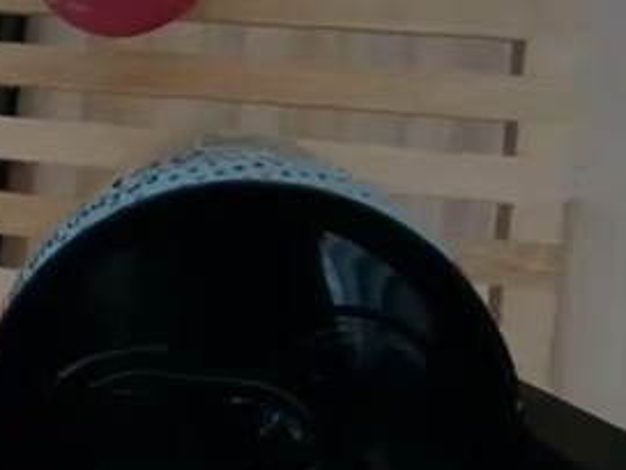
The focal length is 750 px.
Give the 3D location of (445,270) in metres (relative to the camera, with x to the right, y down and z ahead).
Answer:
(0.014, 0.004, 0.085)

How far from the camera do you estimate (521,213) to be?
0.839 feet

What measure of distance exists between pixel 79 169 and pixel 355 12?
108mm

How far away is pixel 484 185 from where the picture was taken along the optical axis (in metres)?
0.26

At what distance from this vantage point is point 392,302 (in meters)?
0.08

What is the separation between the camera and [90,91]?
25.5 centimetres

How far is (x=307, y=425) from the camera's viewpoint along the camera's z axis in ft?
0.27

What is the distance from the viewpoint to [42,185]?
0.841 feet

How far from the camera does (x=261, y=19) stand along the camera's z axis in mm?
256

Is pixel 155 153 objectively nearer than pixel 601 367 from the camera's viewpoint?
Yes

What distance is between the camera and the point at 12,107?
10.21 inches

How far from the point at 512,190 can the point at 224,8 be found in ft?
0.37

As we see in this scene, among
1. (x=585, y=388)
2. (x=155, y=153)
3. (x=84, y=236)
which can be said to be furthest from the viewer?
(x=585, y=388)

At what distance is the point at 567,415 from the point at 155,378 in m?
0.05

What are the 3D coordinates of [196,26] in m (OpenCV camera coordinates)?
(-0.041, -0.072, 0.256)

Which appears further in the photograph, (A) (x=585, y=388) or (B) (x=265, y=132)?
(A) (x=585, y=388)

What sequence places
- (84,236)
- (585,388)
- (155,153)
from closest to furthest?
(84,236), (155,153), (585,388)

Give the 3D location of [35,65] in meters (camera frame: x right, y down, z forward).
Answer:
(-0.098, -0.061, 0.254)

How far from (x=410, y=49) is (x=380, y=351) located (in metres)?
0.19

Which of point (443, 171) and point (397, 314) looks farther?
point (443, 171)

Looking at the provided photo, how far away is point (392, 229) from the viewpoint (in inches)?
3.28

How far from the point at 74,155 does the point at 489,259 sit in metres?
0.14
